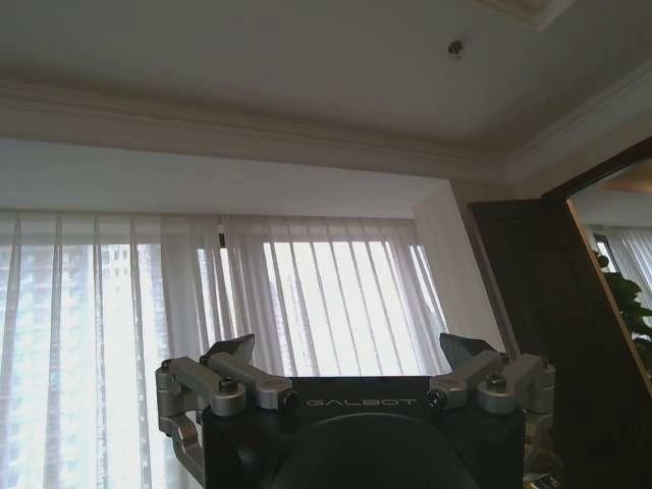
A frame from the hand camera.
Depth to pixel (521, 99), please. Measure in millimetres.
2388 mm
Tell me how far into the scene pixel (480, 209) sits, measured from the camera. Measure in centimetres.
250.8 cm
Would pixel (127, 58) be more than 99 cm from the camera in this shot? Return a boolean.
true
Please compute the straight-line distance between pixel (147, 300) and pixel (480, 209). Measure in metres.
2.100 m
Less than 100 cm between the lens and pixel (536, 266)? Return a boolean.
false
